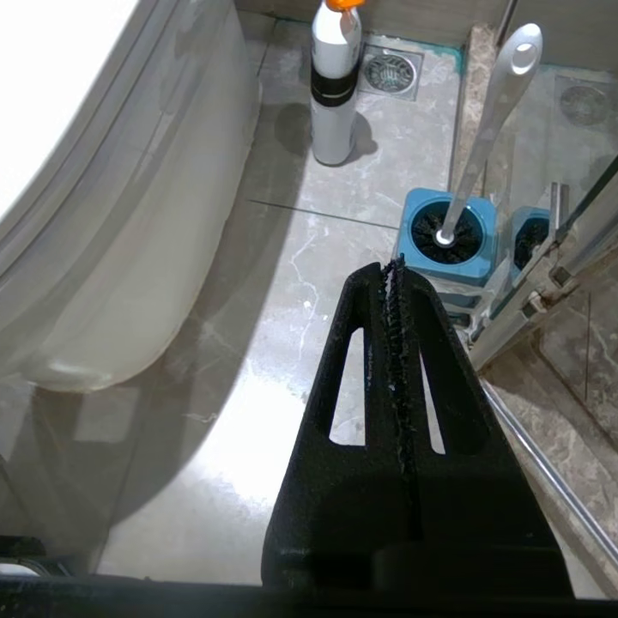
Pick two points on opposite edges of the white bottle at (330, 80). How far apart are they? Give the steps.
Actual size: about 6.0 cm
Edge pixels: (310, 80), (356, 82)
Apparent size = sqrt((356 - 310)^2 + (82 - 80)^2) = 46 px
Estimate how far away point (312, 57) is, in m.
0.705
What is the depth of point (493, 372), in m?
0.688
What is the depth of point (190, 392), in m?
0.713
